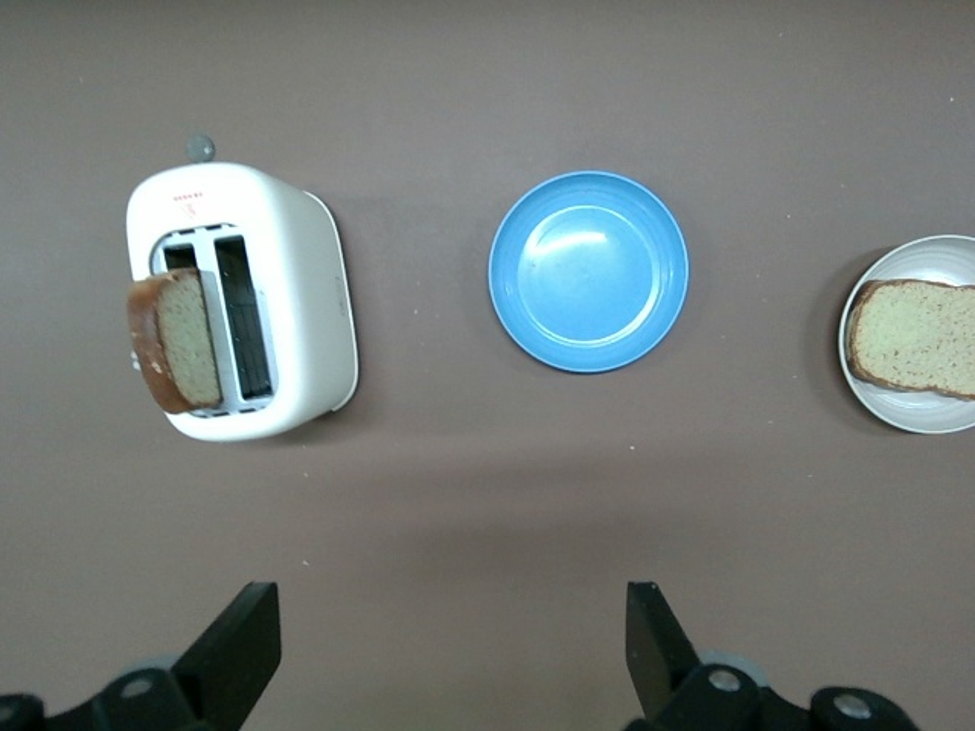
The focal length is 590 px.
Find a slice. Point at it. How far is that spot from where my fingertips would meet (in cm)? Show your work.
Where the fingertips would meet: at (455, 595), depth ≈ 16.4 cm
Slice: at (168, 305), depth ≈ 41.4 cm
Forward = object depth - fingertip depth = 41.4 - 16.4 = 25.0 cm
Right of the fingertips ≈ -21.8 cm
Down from the fingertips ≈ -11.0 cm
Distance = √(forward² + right² + down²) = √(25.0² + (-21.8)² + (-11.0)²) = 34.9 cm
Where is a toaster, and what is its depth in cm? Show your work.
Position in the image: (259, 236)
Edges: (218, 162), (269, 435)
Apparent span = √((269 - 218)² + (435 - 162)²) = 278 px
Physical span ≈ 21.6 cm
Depth = focal length · physical span / apparent span = 590 · 21.6 / 278 = 45.8 cm
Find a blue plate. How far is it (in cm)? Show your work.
Position in the image: (587, 267)
Edges: (517, 342), (659, 201)
Apparent span = √((659 - 517)² + (342 - 201)²) = 200 px
Physical span ≈ 19.7 cm
Depth = focal length · physical span / apparent span = 590 · 19.7 / 200 = 58.1 cm
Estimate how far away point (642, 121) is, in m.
0.593
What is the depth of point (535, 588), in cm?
64.8
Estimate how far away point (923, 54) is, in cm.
57.7
